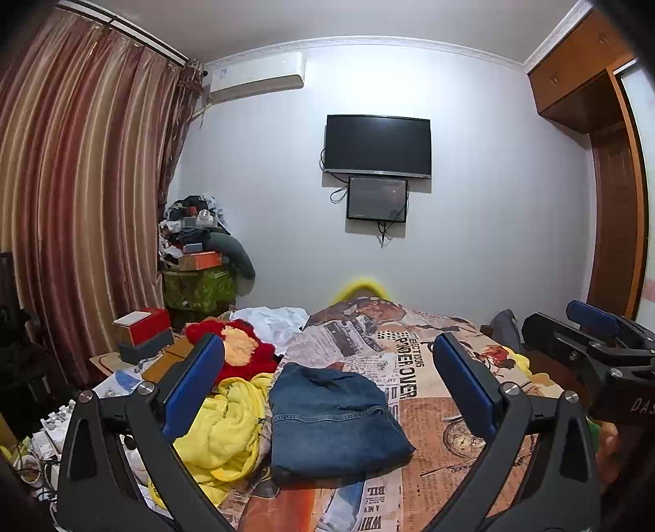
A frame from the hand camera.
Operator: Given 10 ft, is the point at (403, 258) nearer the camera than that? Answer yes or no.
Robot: Yes
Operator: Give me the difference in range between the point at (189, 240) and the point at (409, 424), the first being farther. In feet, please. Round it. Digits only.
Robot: 4
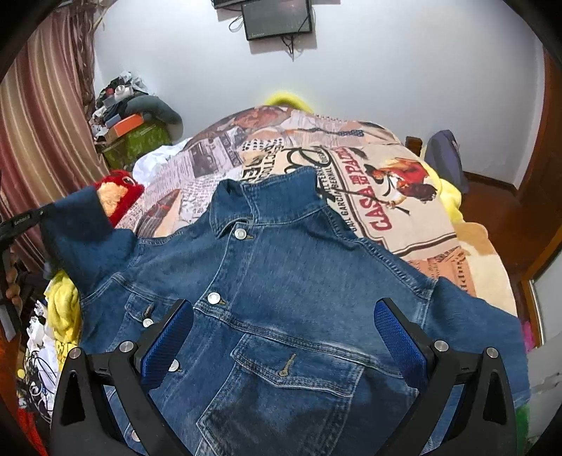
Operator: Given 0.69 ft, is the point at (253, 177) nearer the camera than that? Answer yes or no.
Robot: No
